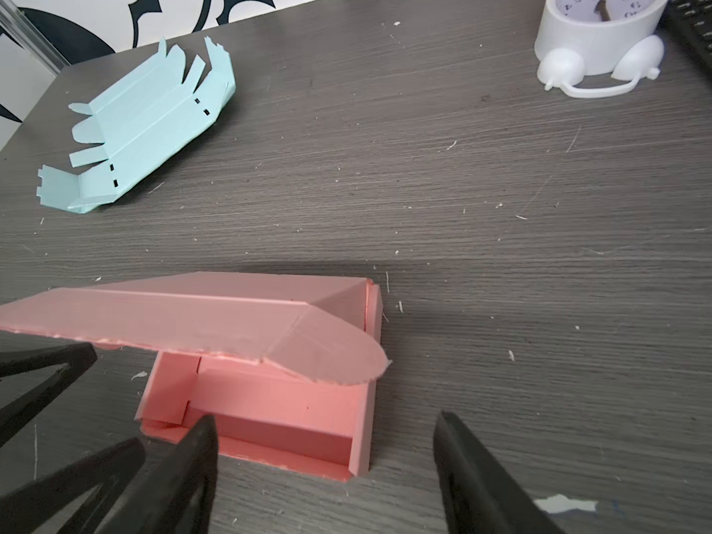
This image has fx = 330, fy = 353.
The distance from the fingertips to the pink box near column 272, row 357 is 1.0 inches.
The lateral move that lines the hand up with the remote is 10.9 inches to the right.
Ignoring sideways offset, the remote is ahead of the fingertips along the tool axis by 9.5 inches.
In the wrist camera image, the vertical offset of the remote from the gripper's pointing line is 4.6 inches up.
